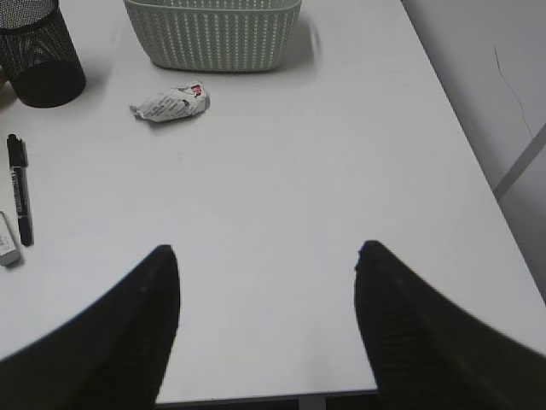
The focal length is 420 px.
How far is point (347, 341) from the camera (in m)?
0.325
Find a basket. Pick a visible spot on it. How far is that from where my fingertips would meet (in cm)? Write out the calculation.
Where the fingertips would meet: at (270, 277), depth: about 12.1 cm
Basket: at (235, 36), depth: about 46.5 cm
Forward = object depth - fingertip depth = 46.5 - 12.1 = 34.4 cm
Right of the fingertips: about -4.2 cm
Down from the fingertips: about -19.5 cm
Distance = sqrt(forward^2 + right^2 + down^2) = sqrt(34.4^2 + (-4.2)^2 + (-19.5)^2) = 39.8 cm
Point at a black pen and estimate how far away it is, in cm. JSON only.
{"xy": [15, 149], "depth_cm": 41.8}
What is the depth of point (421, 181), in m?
0.423
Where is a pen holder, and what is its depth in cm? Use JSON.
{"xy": [40, 64], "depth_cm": 43.3}
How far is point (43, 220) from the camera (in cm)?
37.8
